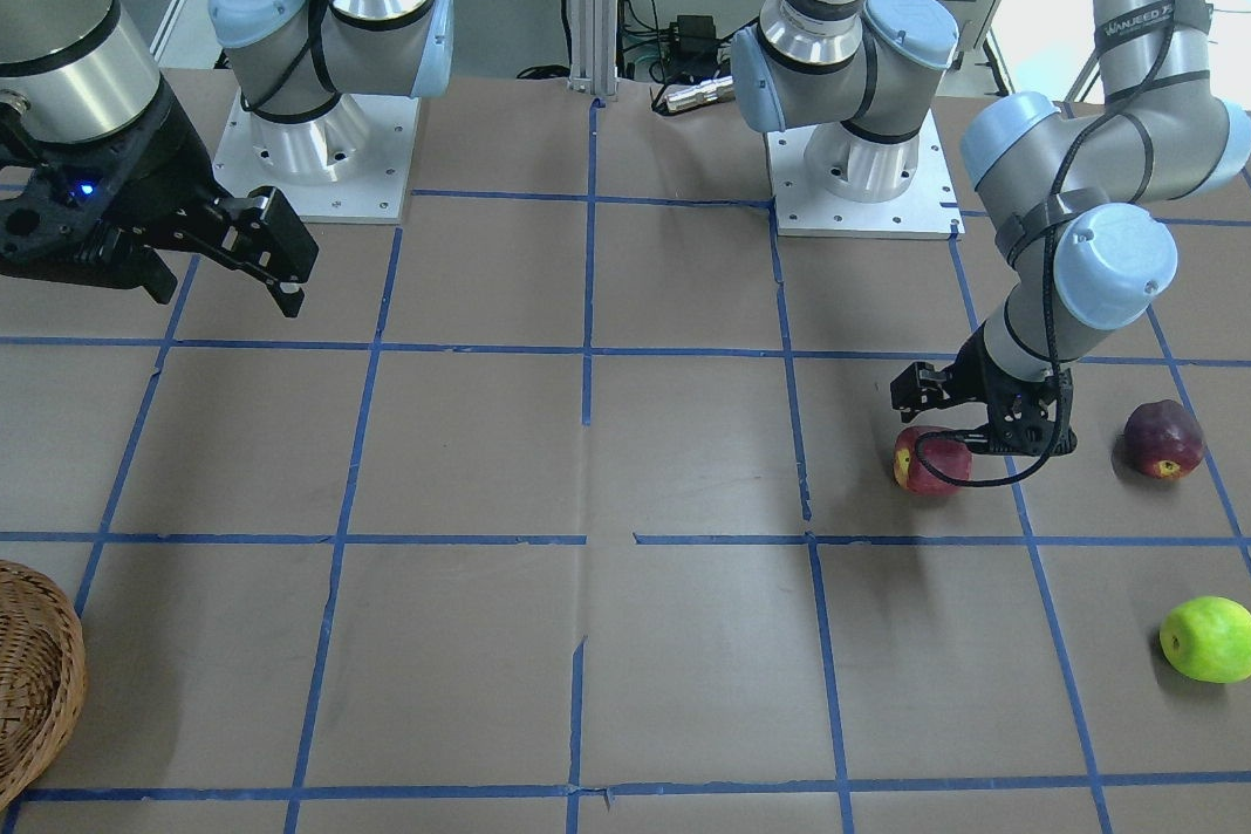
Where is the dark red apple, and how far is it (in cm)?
(1162, 438), 87.2 cm
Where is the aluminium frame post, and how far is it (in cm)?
(593, 14), 108.9 cm
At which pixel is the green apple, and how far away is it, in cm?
(1208, 640), 76.2 cm
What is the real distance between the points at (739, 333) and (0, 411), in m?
0.83
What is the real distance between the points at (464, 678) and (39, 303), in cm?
69.8
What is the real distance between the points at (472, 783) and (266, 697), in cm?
21.3
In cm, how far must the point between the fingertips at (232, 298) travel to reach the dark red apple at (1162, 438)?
89.8
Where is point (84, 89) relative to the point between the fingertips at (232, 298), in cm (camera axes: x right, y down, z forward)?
2.5, -7.1, -18.5
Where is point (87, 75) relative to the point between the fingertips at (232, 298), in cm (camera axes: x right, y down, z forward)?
2.8, -7.6, -18.8
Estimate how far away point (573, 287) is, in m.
1.02
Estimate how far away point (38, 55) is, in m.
0.36
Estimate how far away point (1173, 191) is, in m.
0.64
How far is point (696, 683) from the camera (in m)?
0.79
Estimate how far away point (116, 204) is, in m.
0.44
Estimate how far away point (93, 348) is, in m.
0.94
